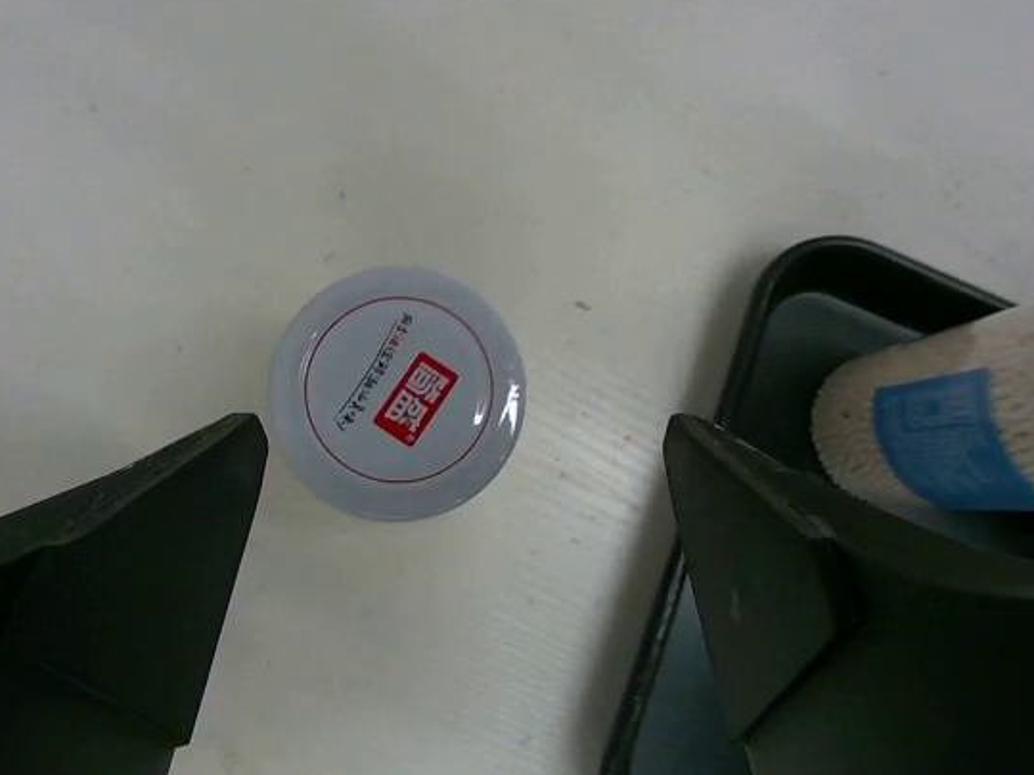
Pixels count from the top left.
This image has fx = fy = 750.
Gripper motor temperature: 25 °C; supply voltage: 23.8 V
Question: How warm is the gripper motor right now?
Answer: 25 °C

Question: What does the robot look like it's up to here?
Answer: It seems to be lining up its gripper to pick up the round, white-topped item, perhaps to put it in the tray.

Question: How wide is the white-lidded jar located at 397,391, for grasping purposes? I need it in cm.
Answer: ~6.0 centimeters

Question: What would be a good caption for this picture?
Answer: A gripper hovers over a round white lid on a pale surface, beside a dark tray.

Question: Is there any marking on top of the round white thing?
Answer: Yes, it has a thin red ring around a red rectangular logo and a line of small writing.

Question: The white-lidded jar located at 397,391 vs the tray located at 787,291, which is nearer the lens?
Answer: the white-lidded jar

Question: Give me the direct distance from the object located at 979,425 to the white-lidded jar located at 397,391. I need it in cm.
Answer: ~15.9 centimeters

